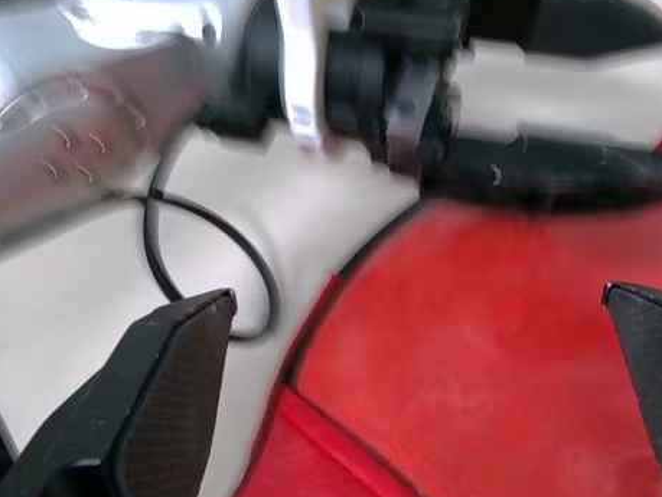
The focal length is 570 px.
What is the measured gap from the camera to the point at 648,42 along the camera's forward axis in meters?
0.186

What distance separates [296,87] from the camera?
0.175 meters

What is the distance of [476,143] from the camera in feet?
0.590

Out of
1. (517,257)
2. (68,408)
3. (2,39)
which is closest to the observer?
(68,408)

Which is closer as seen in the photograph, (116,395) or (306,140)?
(116,395)

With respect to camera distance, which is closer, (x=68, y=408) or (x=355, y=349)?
(x=68, y=408)

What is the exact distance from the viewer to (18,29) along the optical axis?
15.8 centimetres

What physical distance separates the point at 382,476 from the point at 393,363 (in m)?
0.042

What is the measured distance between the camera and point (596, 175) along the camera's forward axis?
0.568 feet

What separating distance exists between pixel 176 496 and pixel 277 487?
137 mm

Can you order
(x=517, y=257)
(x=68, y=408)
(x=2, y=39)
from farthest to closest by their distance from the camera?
(x=517, y=257)
(x=2, y=39)
(x=68, y=408)

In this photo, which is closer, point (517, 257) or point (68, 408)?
point (68, 408)

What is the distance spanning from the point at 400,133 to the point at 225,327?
0.310 ft

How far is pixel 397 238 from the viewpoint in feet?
0.809

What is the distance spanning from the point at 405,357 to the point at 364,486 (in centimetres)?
4.9

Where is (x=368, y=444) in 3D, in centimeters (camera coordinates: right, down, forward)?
(1.4, 7.0, 20.1)

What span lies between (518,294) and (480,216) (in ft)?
0.126

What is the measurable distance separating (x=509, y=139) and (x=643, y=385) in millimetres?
107

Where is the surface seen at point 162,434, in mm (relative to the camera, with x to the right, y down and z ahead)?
(-21, 23, 72)

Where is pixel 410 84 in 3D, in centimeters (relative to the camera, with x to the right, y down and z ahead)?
(2.5, -5.1, 17.5)

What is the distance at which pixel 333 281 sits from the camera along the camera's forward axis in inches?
9.72

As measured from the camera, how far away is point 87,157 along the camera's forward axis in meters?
0.173

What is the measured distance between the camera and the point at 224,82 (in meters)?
0.182
